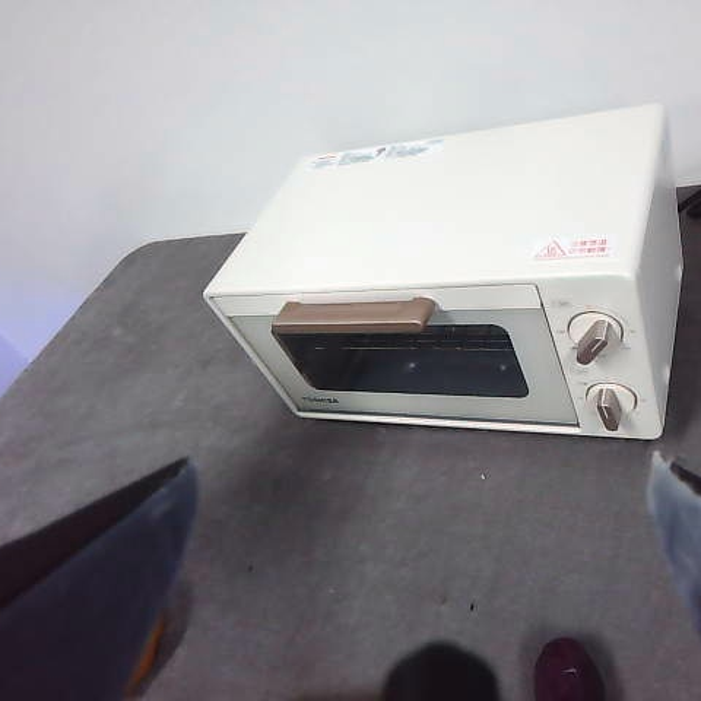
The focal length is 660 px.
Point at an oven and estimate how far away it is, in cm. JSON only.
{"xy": [466, 250], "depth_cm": 47.6}
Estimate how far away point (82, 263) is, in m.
1.223
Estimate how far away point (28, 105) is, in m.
0.961
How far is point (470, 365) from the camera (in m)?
0.535
